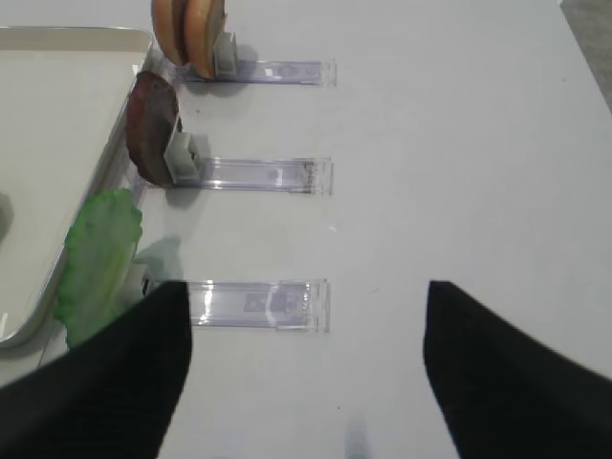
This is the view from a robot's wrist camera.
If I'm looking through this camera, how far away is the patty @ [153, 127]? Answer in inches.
14.2

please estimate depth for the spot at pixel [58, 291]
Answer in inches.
9.8

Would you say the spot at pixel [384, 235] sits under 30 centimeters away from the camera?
no

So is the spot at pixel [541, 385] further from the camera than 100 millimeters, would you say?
no

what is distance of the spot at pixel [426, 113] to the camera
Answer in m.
0.471

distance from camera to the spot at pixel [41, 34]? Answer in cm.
52.6

